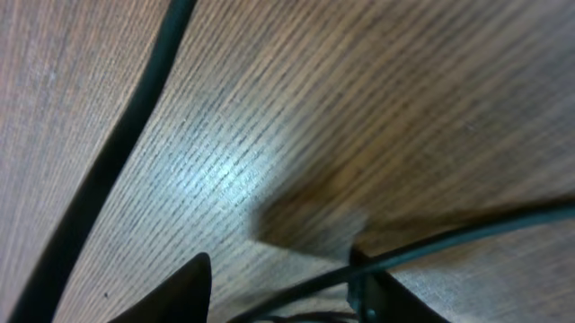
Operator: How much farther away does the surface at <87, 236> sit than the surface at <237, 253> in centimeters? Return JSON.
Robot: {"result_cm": 3.1}
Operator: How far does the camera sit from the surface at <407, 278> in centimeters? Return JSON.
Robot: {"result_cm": 9.3}
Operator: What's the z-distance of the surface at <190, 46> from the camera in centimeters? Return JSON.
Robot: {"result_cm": 9.3}
